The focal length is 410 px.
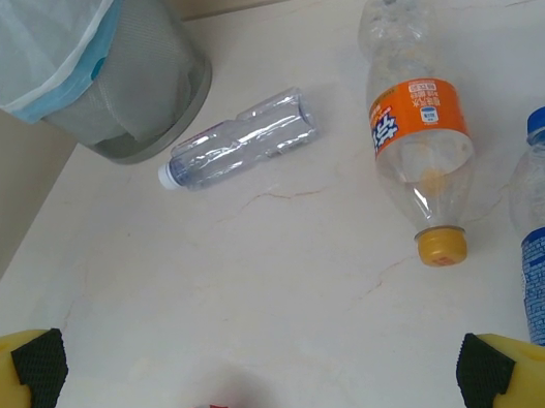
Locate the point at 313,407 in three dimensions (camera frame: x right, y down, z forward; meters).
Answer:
(0.031, 0.152, 0.303)

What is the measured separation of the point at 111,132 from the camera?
0.497m

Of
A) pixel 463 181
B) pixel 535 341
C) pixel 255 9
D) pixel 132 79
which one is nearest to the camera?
pixel 535 341

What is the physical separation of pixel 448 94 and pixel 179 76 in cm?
32.7

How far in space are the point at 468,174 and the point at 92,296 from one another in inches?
16.56

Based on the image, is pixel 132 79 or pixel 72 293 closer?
pixel 132 79

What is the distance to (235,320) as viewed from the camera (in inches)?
14.50

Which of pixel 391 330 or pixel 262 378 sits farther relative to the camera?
pixel 262 378

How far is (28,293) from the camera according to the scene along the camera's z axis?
0.541m

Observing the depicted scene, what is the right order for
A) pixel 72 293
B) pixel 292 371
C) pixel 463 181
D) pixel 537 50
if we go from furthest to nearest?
1. pixel 72 293
2. pixel 537 50
3. pixel 292 371
4. pixel 463 181

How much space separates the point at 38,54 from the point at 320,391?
0.391m

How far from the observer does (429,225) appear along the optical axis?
0.281 metres

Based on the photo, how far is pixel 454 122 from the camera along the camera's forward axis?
0.958 feet

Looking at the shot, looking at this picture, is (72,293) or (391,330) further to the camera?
(72,293)

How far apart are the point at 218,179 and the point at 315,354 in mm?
226

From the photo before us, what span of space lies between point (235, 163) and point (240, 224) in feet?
0.238

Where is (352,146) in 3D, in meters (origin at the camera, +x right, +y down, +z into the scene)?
(0.077, -0.056, 0.396)

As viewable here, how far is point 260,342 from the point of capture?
348 mm

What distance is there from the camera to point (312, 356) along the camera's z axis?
0.321 meters

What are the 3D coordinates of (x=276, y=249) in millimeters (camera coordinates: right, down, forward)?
(4, 43, 383)

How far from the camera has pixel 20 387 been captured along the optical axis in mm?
77

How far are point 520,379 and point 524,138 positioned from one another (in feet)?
0.985

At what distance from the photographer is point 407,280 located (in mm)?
314
